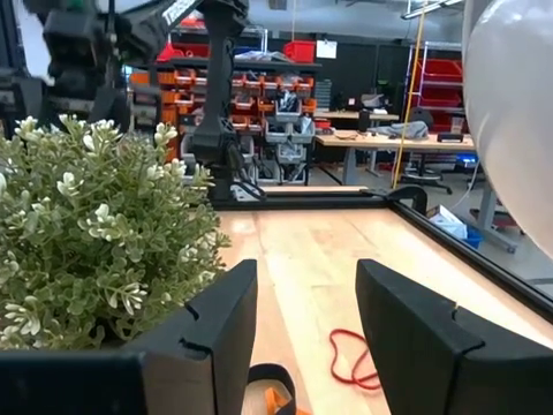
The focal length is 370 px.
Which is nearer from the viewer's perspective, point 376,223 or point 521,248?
point 376,223

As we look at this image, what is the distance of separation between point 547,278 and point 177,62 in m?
2.685

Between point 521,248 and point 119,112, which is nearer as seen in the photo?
point 119,112

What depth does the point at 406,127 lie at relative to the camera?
254.0 cm

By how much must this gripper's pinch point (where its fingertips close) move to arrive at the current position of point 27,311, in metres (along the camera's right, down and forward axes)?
(-0.116, 0.026, 0.047)

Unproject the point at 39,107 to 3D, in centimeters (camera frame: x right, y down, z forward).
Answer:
(-24.9, -10.5, 38.3)

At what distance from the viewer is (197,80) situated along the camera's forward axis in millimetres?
2332

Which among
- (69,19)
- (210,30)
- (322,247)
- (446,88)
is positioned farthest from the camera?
(446,88)

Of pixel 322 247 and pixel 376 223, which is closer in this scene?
pixel 322 247

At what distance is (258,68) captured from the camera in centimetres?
218.9

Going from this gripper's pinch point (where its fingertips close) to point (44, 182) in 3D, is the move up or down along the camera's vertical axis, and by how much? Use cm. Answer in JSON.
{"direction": "up", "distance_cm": 3.1}

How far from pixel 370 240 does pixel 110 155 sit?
528 mm

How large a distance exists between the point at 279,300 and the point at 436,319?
1.286ft

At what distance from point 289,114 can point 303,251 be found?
1.755m

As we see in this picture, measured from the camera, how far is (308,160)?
2.368 m

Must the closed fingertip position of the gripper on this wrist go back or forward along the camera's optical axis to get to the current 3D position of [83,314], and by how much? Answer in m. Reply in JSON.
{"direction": "forward", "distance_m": 0.060}

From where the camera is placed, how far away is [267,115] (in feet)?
7.328

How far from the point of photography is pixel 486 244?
110.98 inches

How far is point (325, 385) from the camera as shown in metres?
0.323

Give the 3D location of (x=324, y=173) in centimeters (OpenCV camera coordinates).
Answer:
(42.1, -30.1, 332.3)

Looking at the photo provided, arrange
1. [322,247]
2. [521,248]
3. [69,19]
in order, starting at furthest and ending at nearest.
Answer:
[521,248] > [322,247] > [69,19]

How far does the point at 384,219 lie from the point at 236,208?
0.969 ft

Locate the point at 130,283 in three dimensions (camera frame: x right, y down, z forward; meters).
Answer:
(-0.069, 0.035, 0.173)

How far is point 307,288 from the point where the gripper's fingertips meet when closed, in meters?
0.380

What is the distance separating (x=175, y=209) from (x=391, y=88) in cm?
507.7

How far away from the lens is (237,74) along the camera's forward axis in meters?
2.179

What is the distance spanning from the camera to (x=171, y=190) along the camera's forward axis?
0.206 m
